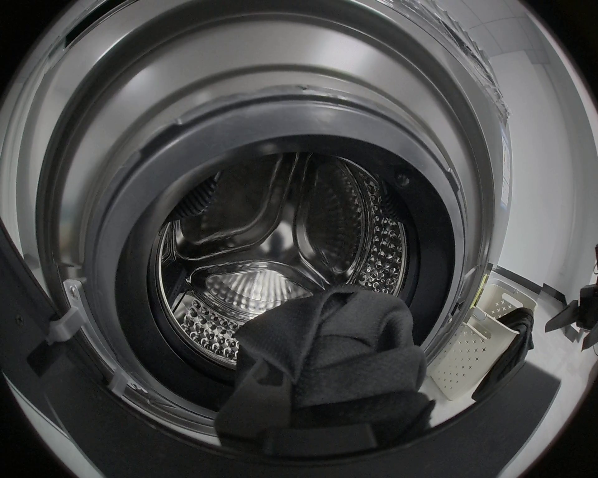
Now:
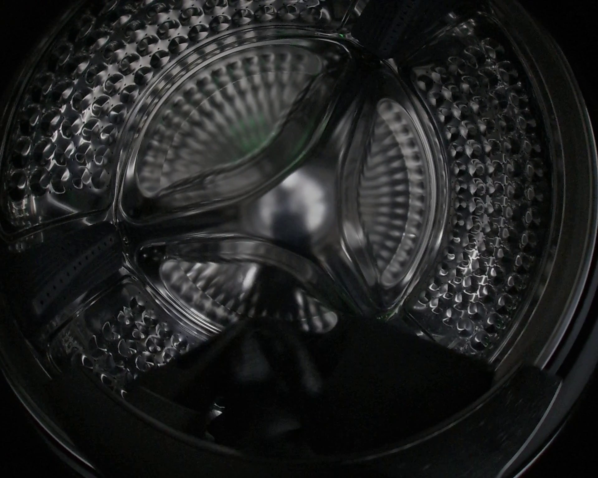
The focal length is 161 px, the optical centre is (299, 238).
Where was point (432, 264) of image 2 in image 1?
[363, 258]
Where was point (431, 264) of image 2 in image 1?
[363, 258]
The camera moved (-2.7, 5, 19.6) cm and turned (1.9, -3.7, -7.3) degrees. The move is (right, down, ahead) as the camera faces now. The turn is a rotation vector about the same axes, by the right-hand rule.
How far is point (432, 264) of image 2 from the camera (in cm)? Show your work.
In image 1: (363, 258)
Lens distortion: too large to triangulate
Depth by eye ≈ 22.3 cm
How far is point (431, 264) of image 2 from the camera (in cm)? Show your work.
In image 1: (363, 258)
Lens distortion: too large to triangulate
Depth by eye ≈ 22.4 cm
